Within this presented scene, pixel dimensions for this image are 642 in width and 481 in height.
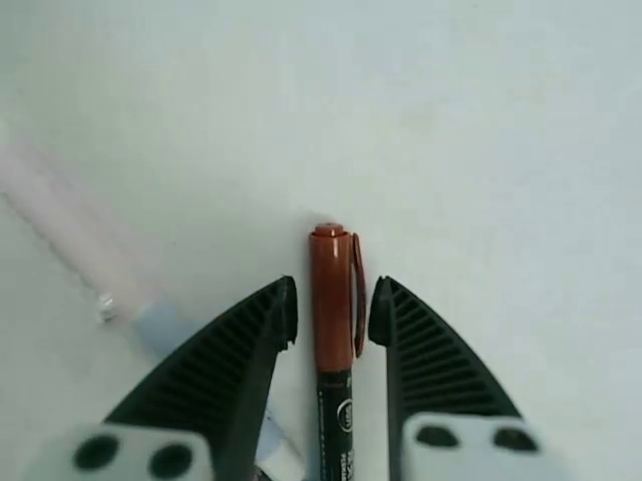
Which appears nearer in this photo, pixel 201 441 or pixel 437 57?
pixel 201 441

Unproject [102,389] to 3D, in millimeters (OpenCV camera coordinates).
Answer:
(-77, 50, 153)

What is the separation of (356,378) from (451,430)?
73mm

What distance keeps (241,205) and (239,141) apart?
0.063ft

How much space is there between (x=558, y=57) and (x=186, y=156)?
0.11m

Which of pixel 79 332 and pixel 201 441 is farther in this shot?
pixel 79 332

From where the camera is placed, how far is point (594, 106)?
0.13 metres

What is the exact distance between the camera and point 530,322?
5.76 inches

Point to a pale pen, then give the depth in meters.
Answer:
(70, 214), 0.139 meters

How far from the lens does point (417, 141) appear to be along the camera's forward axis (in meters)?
0.13

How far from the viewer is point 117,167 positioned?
0.14m

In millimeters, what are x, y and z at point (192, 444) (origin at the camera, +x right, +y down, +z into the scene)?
(-23, 34, 75)

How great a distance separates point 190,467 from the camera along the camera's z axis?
7.3 centimetres

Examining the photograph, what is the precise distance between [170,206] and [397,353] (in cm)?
8.1

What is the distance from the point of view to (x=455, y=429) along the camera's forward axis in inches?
3.19

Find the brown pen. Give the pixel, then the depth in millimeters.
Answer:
(331, 264), 135 millimeters

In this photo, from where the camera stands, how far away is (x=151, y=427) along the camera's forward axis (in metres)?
0.08

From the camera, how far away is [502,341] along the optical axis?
0.15m

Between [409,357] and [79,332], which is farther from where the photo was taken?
[79,332]
